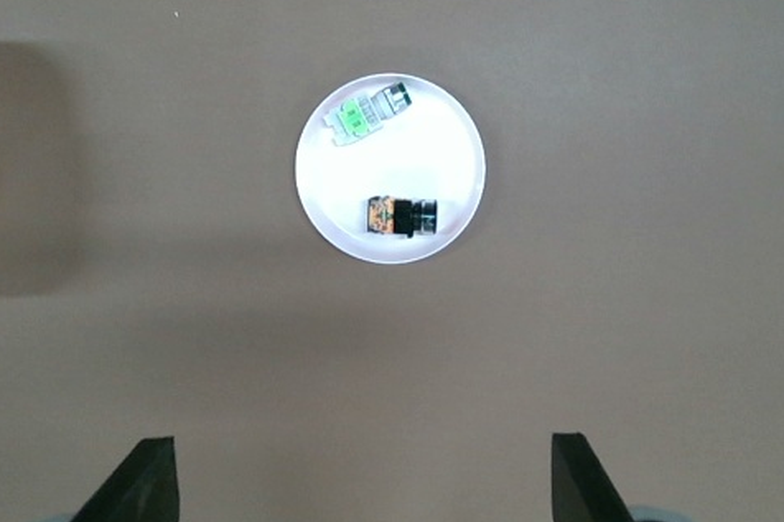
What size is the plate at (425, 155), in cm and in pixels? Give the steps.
Actual size ≈ 18.5 cm
Opposite edges: (295, 168), (485, 168)
Size in the image = 485 − 295 = 190 px
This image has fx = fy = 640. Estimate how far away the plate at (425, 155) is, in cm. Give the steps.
Distance = focal length × actual size / size in the image = 640 × 18.5 / 190 = 62.3 cm
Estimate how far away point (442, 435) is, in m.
0.667
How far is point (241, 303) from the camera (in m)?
0.655
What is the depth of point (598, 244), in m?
0.642
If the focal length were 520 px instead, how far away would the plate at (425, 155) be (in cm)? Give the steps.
Distance = focal length × actual size / size in the image = 520 × 18.5 / 190 = 50.6 cm
